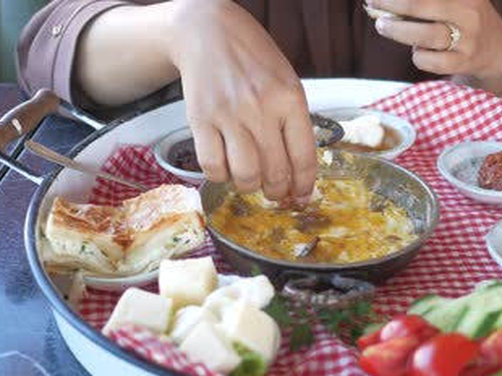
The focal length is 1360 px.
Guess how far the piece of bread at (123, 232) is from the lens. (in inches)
34.5 inches.
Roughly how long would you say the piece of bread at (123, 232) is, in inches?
4.1 inches.
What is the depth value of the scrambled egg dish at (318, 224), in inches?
36.8 inches.
